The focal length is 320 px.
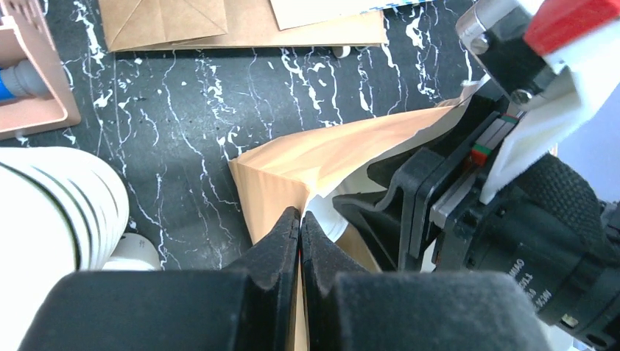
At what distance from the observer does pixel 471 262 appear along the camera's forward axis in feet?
0.485

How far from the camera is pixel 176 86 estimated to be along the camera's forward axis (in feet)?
1.127

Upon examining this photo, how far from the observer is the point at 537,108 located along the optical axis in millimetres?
100

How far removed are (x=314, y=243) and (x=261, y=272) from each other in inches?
1.03

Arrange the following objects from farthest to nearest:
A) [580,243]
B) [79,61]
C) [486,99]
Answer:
[79,61] → [486,99] → [580,243]

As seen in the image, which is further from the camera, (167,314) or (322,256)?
(322,256)

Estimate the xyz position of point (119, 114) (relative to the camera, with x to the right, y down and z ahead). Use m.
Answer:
(-0.197, -0.063, 0.324)

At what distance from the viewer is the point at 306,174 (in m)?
0.154

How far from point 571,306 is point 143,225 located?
1.165ft

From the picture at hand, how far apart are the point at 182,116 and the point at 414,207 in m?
0.293

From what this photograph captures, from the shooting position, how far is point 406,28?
17.69 inches

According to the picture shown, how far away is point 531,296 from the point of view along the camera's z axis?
132mm

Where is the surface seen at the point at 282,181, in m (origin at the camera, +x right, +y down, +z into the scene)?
(-0.014, 0.003, 0.167)

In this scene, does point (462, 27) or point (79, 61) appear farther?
point (79, 61)

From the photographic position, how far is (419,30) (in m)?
0.457

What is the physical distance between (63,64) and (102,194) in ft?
0.683

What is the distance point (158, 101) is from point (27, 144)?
12.6 cm

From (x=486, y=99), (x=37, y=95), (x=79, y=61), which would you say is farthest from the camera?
(x=79, y=61)

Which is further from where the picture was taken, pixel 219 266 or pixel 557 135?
pixel 219 266

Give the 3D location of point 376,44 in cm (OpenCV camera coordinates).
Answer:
(8.3, -16.3, 39.6)

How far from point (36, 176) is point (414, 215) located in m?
0.155

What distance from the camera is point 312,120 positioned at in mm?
405

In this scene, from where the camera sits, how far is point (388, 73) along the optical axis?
1.453ft
